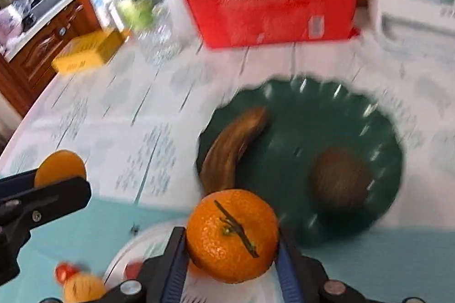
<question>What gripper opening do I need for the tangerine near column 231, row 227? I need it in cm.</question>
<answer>3.6</answer>
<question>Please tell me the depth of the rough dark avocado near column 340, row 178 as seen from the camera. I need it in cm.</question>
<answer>23.6</answer>
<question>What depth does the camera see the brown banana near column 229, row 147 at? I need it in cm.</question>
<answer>30.6</answer>
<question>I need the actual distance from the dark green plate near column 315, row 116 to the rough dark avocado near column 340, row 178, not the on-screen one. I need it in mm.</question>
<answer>131</answer>
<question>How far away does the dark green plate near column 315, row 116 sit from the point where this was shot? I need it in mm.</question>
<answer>344</answer>
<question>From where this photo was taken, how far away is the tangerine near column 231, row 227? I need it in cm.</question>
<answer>10.1</answer>
